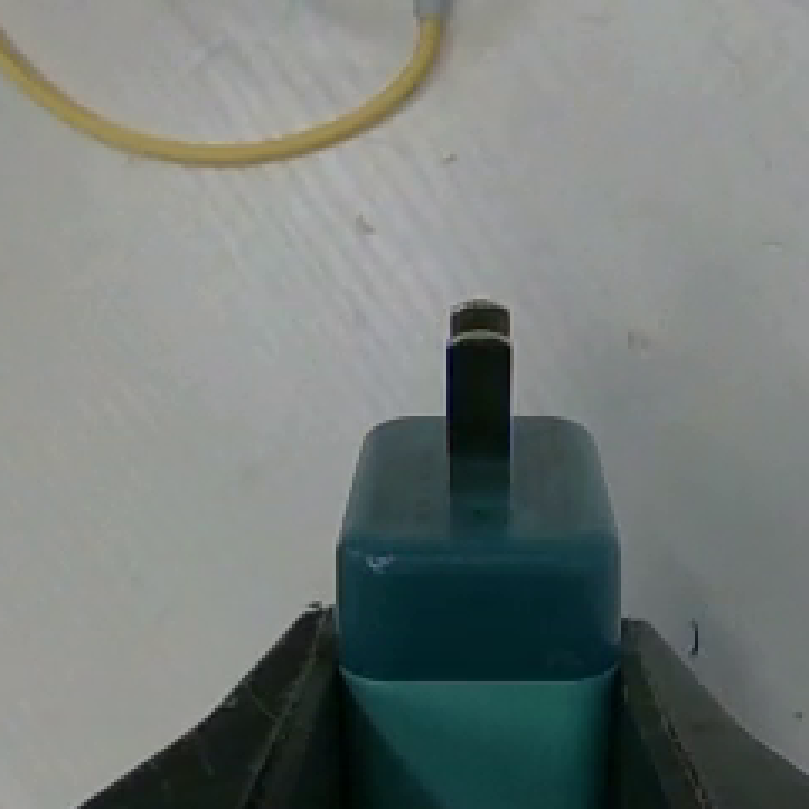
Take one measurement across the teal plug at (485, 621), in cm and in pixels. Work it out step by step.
Physical size ≈ 2.5 cm
Edge pixels: (340, 621), (619, 621)
Size in the image = 619 − 340 = 279 px
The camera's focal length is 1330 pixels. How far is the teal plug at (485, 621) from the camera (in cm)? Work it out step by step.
Depth = focal length × physical size ÷ size in the image = 1330 × 2.5 ÷ 279 = 11.9 cm
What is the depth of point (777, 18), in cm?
19.5
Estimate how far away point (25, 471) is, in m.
0.24
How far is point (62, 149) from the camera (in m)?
0.23
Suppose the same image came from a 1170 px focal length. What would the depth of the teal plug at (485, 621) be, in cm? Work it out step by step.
Depth = focal length × physical size ÷ size in the image = 1170 × 2.5 ÷ 279 = 10.5 cm
